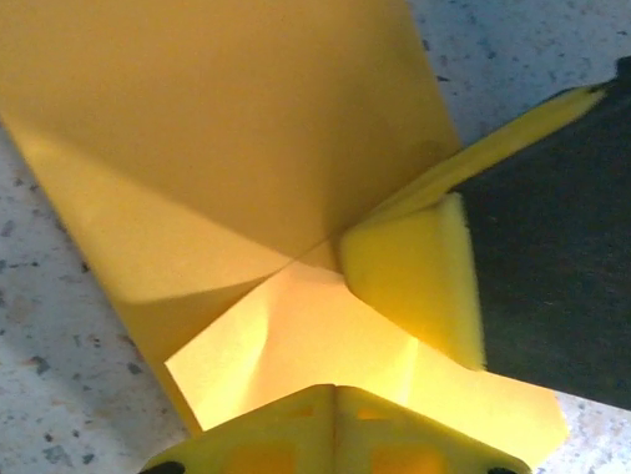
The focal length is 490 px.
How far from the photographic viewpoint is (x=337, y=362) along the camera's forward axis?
0.393 feet

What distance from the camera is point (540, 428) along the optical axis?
5.93 inches

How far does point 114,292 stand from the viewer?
99 millimetres

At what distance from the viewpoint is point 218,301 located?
0.108 meters

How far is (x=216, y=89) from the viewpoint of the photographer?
0.108 meters

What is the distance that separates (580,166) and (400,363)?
0.236 feet

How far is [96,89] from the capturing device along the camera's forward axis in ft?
0.321

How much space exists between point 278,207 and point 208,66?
0.035 meters

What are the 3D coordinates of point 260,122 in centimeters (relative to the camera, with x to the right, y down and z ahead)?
(-1.3, -2.6, 11.2)

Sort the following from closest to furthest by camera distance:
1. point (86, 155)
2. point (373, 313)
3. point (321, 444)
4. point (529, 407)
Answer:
point (321, 444) < point (86, 155) < point (373, 313) < point (529, 407)

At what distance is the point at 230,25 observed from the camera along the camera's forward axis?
109 millimetres

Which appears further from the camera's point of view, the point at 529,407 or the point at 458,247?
the point at 529,407

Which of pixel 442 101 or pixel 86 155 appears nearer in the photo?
pixel 86 155

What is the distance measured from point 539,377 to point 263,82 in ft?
0.279

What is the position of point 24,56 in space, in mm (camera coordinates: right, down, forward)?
(-55, -34, 92)

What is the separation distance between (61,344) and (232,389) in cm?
3.6

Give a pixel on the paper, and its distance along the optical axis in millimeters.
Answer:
[203, 101], 107 millimeters

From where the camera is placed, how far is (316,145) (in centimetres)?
11.8
